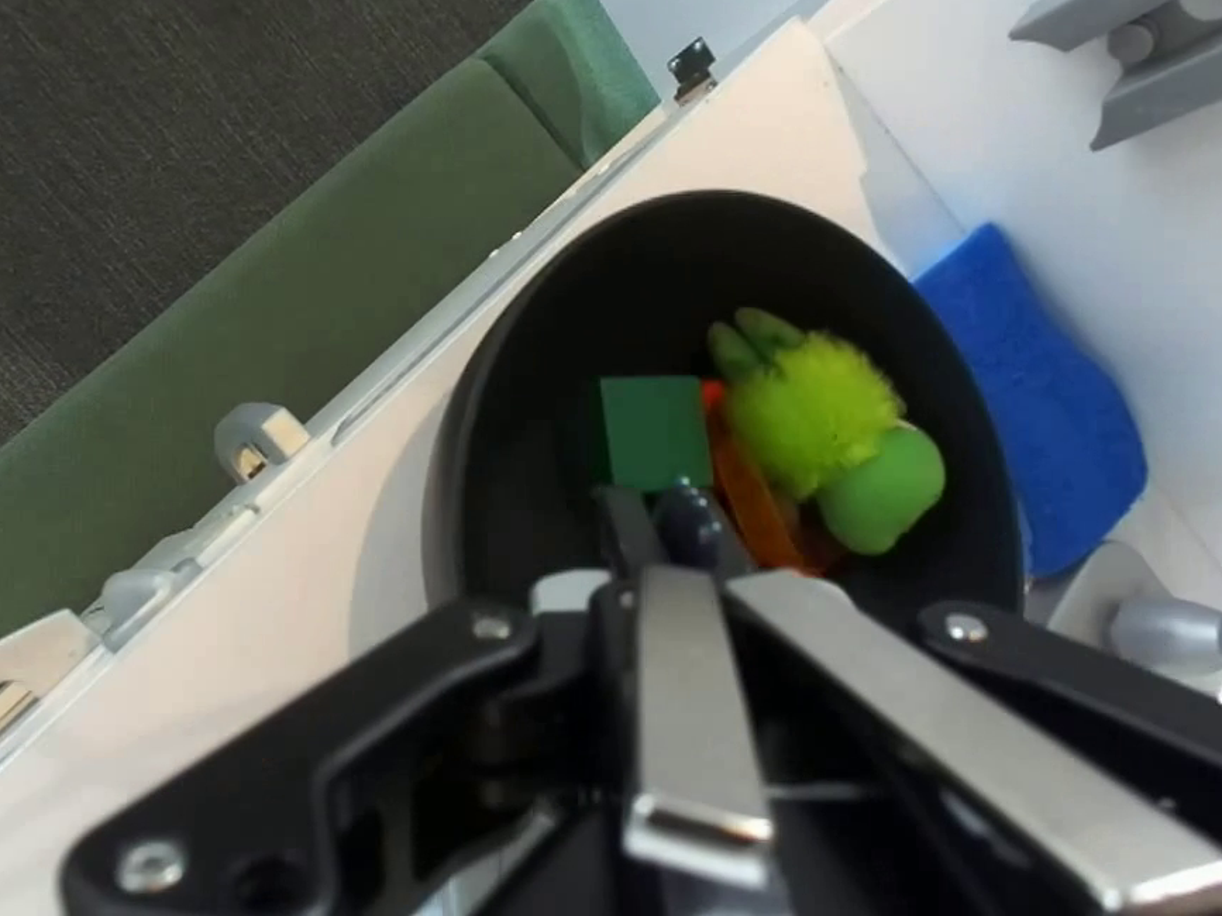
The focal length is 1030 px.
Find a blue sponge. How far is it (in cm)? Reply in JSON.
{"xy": [1069, 438], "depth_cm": 34.9}
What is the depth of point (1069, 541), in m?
0.350
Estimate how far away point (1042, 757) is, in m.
0.089
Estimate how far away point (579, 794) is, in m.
0.125
